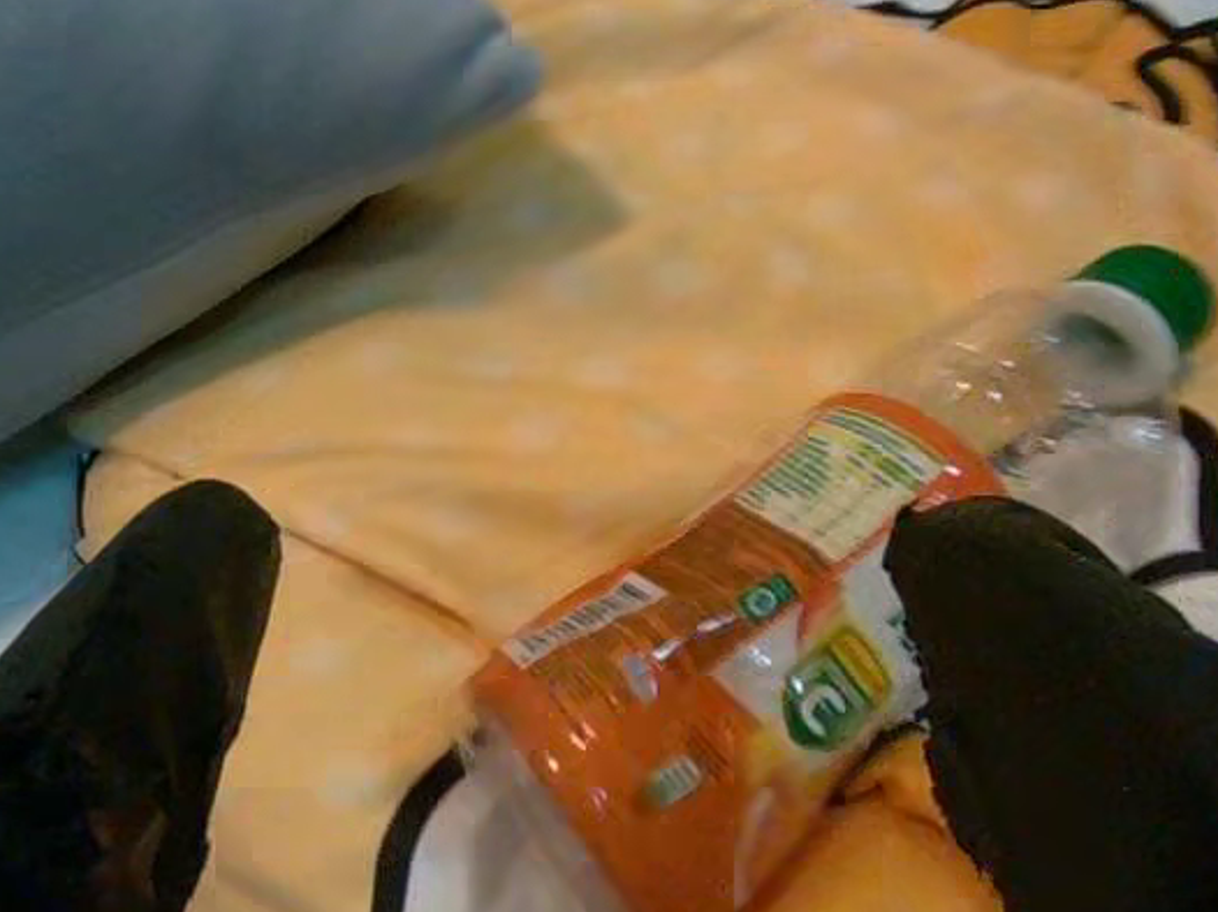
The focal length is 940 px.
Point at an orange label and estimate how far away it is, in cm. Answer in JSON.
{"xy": [688, 702], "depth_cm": 14.1}
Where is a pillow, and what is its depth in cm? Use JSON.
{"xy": [61, 116], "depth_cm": 17.7}
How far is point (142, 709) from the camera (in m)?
0.071
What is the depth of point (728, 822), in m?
0.139
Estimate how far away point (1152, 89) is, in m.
0.263
